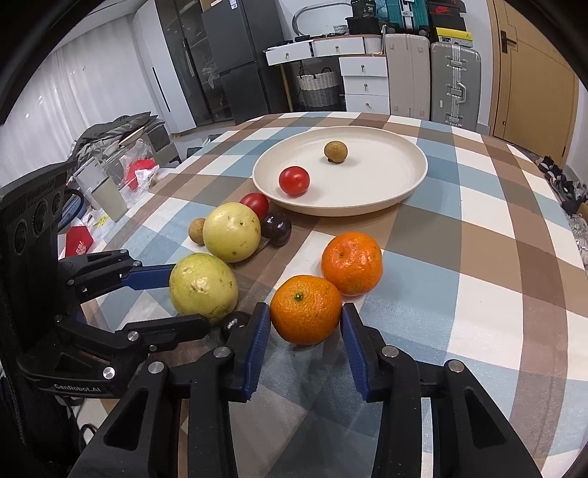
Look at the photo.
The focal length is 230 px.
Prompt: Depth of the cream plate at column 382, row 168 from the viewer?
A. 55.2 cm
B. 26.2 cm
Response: B. 26.2 cm

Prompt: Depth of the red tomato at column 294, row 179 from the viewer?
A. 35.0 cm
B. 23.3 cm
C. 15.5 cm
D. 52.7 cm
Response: B. 23.3 cm

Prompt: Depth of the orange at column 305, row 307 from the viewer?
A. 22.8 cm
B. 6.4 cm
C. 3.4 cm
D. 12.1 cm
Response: D. 12.1 cm

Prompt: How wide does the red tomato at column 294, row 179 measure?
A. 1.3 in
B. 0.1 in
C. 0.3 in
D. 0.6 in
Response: A. 1.3 in

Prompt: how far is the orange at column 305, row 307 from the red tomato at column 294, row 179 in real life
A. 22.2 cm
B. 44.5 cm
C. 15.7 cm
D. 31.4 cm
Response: C. 15.7 cm

